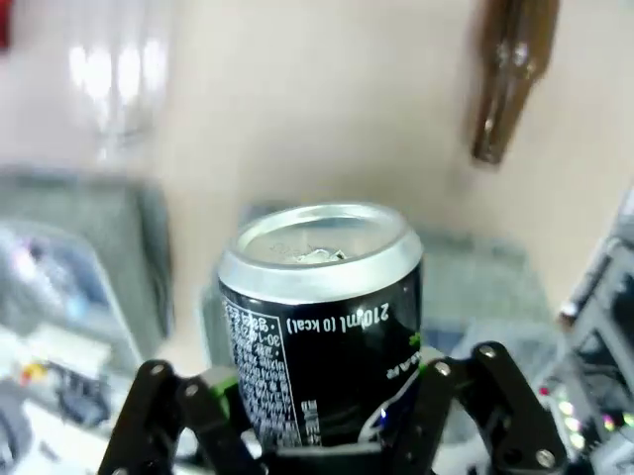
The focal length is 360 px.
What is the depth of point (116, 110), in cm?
28.2
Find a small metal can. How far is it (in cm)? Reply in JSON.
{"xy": [320, 281], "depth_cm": 8.6}
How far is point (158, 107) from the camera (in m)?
0.279
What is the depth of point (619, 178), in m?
0.253
